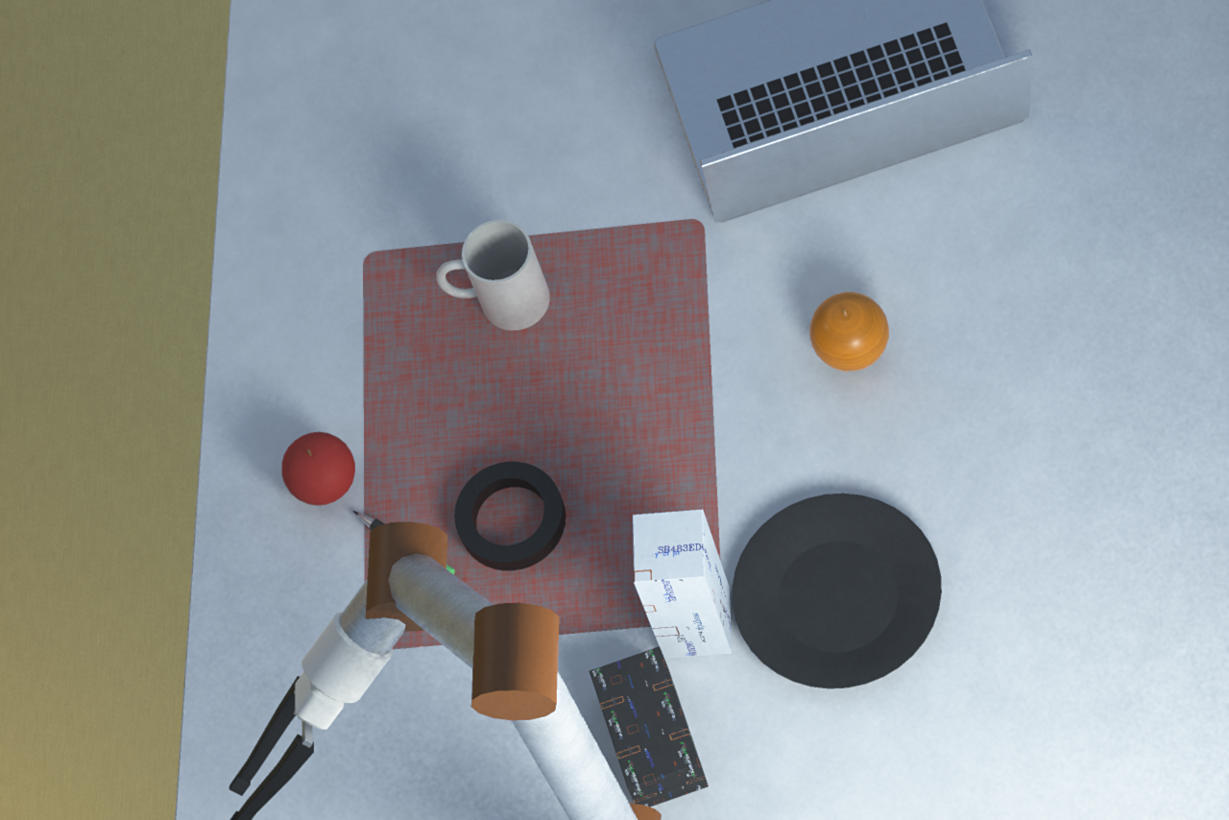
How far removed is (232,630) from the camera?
399.9 centimetres

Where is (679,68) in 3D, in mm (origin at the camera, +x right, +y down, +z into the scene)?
(71, -372, 4185)

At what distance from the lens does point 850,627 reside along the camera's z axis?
388.9 centimetres

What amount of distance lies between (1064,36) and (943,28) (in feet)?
0.43

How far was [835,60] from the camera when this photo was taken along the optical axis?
4158mm

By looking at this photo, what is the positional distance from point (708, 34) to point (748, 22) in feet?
0.15

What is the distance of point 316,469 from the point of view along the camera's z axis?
3986 mm

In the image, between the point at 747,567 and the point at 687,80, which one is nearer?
the point at 747,567

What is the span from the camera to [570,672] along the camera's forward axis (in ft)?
12.86

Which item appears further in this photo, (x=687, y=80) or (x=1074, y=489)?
(x=687, y=80)

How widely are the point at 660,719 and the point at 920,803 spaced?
0.27m

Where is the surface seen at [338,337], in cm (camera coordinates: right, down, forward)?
(-29.7, -7.8, 412.5)

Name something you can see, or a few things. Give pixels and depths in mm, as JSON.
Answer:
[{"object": "box", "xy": [648, 728], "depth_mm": 3808}]

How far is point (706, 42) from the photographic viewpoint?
4194mm

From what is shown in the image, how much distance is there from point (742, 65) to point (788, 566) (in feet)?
1.93

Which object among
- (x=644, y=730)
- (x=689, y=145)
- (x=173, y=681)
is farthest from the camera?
(x=173, y=681)

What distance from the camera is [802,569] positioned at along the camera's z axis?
3.92m

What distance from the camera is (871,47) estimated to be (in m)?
4.16
